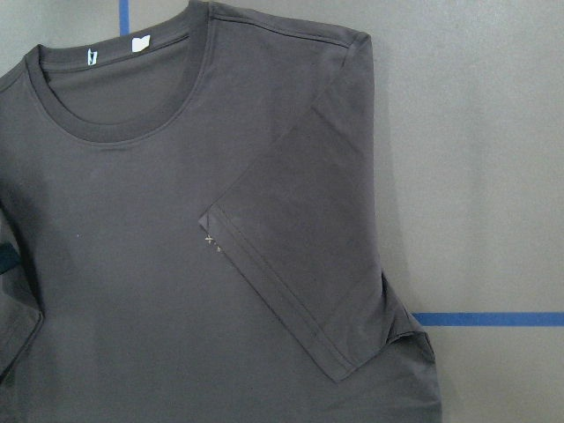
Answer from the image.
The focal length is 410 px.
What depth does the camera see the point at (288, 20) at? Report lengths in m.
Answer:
It's 0.337 metres away.
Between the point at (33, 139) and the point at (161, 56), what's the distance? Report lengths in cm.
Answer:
Close to 15.7 centimetres.
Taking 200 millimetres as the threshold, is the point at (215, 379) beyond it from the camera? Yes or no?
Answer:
yes
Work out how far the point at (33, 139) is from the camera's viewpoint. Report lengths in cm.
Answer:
Roughly 40.3 centimetres from the viewpoint.
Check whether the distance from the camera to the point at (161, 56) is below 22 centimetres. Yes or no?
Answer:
no
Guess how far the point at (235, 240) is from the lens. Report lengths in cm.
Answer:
Its depth is about 34.3 centimetres.
